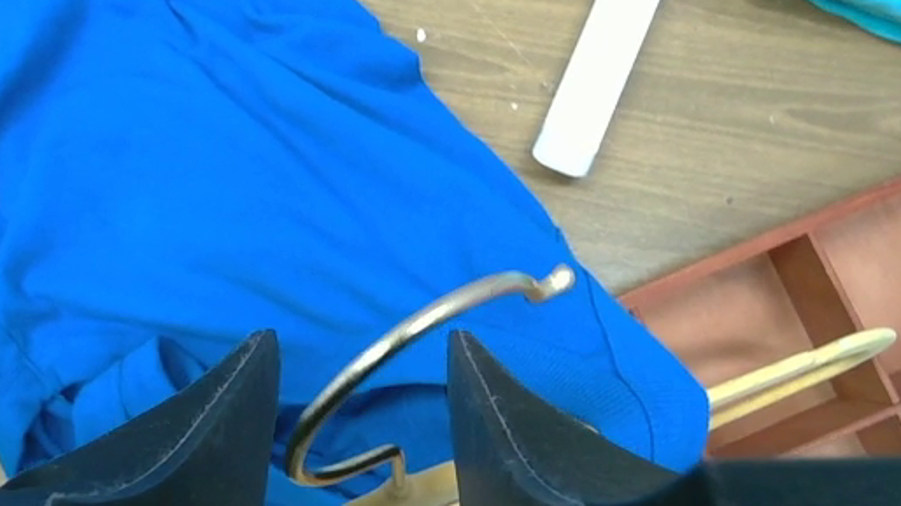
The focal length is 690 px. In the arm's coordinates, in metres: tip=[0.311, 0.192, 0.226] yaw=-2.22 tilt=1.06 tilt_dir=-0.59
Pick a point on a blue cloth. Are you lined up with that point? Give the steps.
Blue cloth: at (144, 139)
Where the gripper would land, going straight down: (411, 368)
Gap right in the picture ~ -0.140 m
Gap up in the picture ~ 0.120 m
Picture right, in the arm's axes = (cos(yaw), sin(yaw)) = (cos(-2.22), sin(-2.22)) = (-0.605, -0.797)
Picture up, in the arm's axes = (-sin(yaw), cos(yaw)) = (0.797, -0.605)
Move = gap right * picture right + gap up * picture up = -0.140 * (-0.605, -0.797) + 0.120 * (0.797, -0.605) = (0.180, 0.039) m
Target = tip + move = (0.311, 0.192) + (0.180, 0.039) = (0.491, 0.231) m
Distance to move = sqrt(0.180**2 + 0.039**2) = 0.184 m
Lined up (within 0.02 m)? 0.184 >= 0.02, so no
